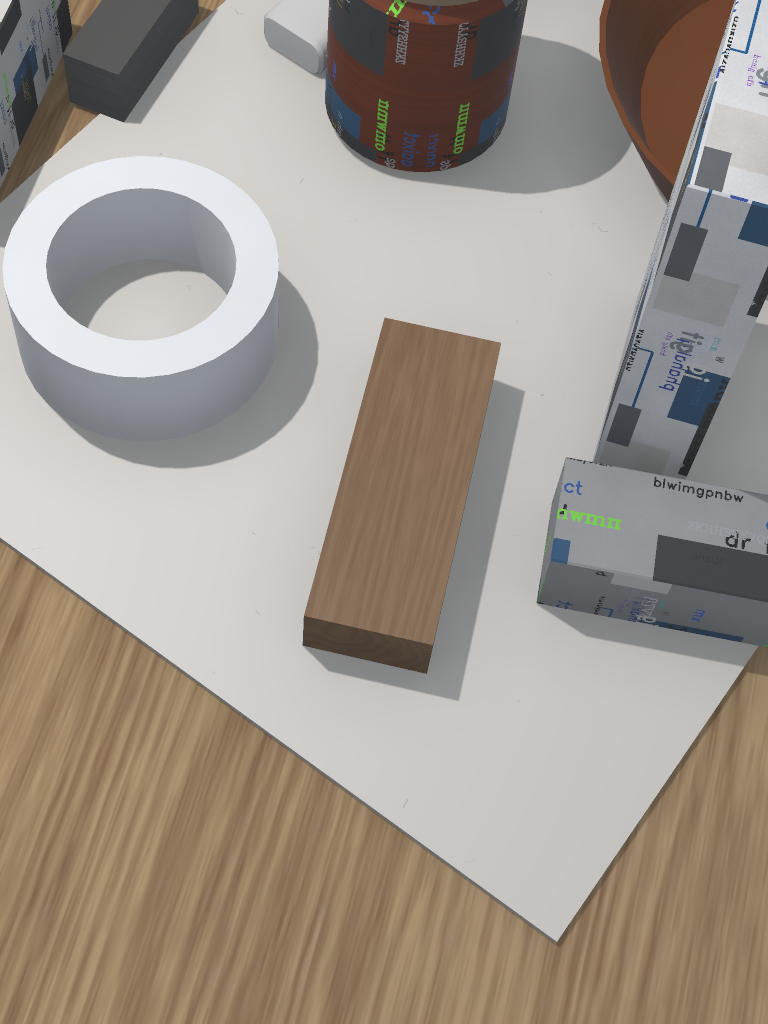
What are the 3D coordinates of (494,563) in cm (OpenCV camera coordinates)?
(4.4, 2.1, 66.6)

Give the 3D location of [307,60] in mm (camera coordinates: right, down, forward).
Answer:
(-36, -212, 778)

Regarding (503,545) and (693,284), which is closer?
(693,284)

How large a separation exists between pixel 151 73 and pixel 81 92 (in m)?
0.035

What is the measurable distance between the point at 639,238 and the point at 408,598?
226 millimetres

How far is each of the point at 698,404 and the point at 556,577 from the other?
85 millimetres

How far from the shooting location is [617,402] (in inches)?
25.03

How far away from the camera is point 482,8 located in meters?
0.675

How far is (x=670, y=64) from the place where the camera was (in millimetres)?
796

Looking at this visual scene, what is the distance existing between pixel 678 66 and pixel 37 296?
13.25 inches

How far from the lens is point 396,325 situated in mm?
686

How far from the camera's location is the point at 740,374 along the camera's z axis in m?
0.718

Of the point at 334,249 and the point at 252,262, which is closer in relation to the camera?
the point at 252,262

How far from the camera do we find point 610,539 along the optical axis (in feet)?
2.069

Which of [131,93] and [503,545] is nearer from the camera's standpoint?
[503,545]

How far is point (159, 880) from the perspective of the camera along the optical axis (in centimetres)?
60.0

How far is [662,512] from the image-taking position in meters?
0.638
